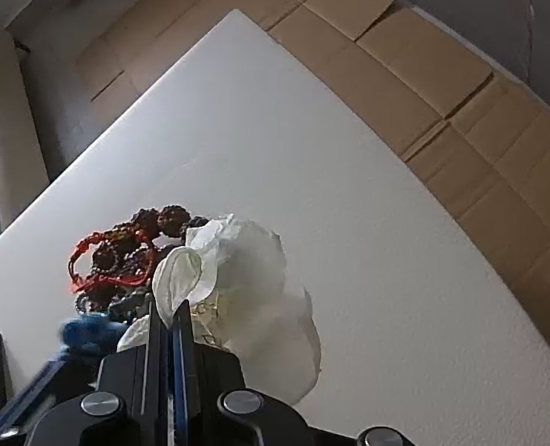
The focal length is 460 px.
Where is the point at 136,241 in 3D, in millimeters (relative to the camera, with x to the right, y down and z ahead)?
(-80, 11, 259)

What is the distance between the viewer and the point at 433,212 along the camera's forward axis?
20.2 cm

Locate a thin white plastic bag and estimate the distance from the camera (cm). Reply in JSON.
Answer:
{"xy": [251, 273], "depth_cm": 13.4}

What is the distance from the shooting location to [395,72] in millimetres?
758

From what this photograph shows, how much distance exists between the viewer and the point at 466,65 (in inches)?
27.60

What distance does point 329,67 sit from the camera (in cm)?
82.5

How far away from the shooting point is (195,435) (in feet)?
0.25

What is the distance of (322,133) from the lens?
243 mm

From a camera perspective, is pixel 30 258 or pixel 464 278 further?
pixel 30 258

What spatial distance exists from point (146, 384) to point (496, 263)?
0.61 meters

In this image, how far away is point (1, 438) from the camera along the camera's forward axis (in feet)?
0.21

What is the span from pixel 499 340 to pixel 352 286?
7.3 cm

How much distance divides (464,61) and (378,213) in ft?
2.06

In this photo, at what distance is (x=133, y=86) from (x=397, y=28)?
0.65 m

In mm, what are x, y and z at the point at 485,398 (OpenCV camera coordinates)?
(90, 71, 165)

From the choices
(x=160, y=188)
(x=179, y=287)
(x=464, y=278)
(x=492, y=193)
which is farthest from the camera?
(x=492, y=193)

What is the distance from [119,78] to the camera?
1.10 metres

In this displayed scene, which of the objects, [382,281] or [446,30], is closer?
[382,281]
